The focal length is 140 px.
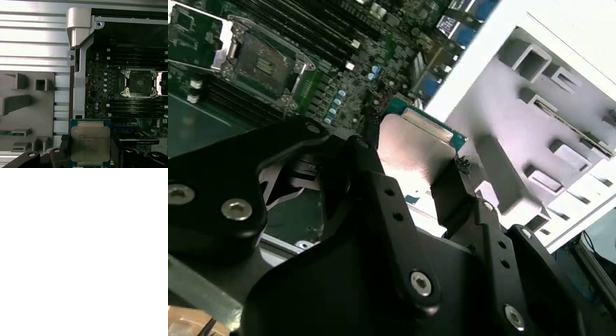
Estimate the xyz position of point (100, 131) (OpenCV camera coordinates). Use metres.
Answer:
(0.018, 0.051, 0.150)

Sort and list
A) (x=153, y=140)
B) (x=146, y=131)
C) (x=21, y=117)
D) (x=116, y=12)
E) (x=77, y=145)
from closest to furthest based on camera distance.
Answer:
(x=77, y=145)
(x=116, y=12)
(x=153, y=140)
(x=146, y=131)
(x=21, y=117)

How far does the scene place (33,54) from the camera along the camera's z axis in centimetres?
36.8

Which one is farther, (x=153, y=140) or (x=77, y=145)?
(x=153, y=140)

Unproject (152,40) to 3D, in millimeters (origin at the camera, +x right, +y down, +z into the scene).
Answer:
(150, -95, 304)

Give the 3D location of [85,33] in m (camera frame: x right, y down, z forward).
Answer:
(0.002, -0.075, 0.206)

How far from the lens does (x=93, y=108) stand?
350mm

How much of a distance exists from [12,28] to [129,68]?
0.326m

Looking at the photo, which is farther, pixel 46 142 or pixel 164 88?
pixel 164 88

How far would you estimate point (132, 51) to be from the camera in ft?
1.174

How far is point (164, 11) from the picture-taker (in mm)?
394

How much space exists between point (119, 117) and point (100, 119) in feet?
0.673

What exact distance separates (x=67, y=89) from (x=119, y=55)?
0.523 ft

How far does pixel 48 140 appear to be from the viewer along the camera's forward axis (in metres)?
0.354

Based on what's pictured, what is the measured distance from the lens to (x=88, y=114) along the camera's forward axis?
34.9 cm

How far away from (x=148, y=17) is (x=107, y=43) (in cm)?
13.2

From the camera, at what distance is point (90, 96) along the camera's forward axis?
349 mm

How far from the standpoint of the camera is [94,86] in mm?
352

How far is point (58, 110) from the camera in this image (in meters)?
0.367

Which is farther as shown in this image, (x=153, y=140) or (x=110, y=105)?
(x=110, y=105)

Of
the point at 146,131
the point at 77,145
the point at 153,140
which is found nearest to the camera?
the point at 77,145

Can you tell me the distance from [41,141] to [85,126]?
245mm

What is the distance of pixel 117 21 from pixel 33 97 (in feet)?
0.880
